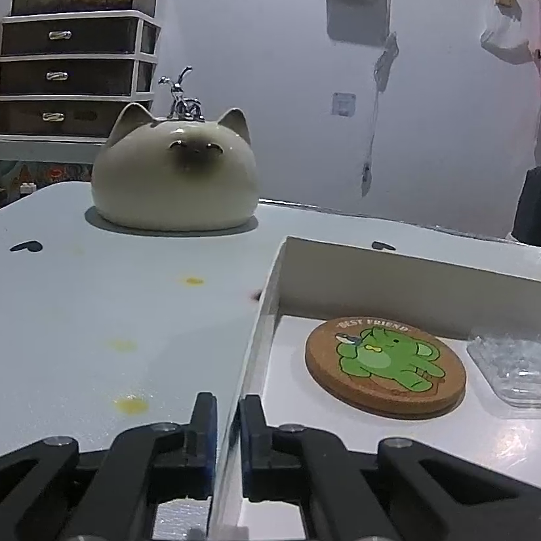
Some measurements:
- If I flick the cream cat-shaped ceramic jar sideways toward whichever left-or-right border of the image is closest, does it go left or right?
(a) left (b) right
- (a) left
- Which way, right or left, is the correct direction to pan the camera to centre the cream cat-shaped ceramic jar?
(a) right (b) left
- (b) left
